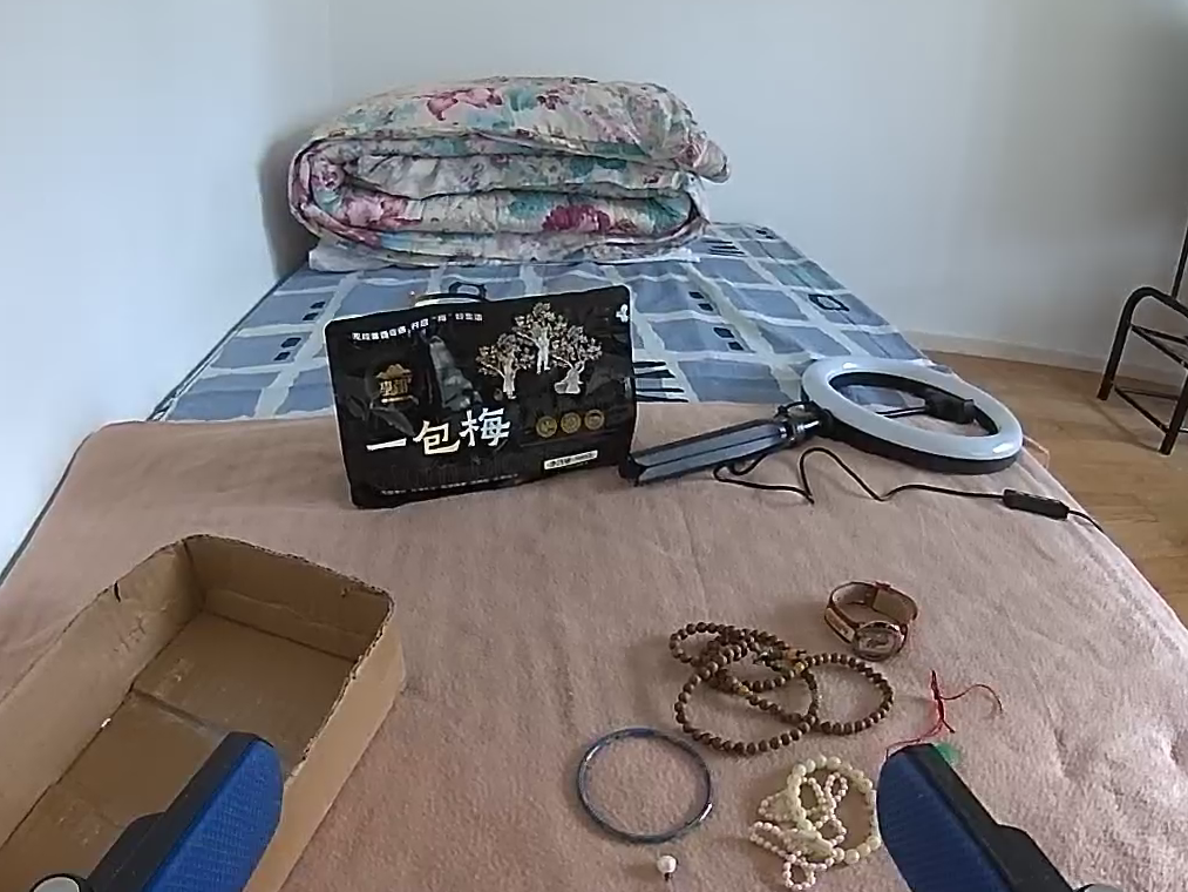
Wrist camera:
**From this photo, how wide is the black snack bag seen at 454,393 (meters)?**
Probably around 0.151 meters.

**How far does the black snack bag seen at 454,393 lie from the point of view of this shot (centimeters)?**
Looks like 53.2 centimeters.

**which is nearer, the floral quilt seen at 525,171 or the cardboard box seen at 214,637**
The closer one is the cardboard box.

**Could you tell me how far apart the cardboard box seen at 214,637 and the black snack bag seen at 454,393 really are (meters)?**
They're about 0.249 meters apart.

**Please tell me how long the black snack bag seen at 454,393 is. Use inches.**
9.2 inches or so.

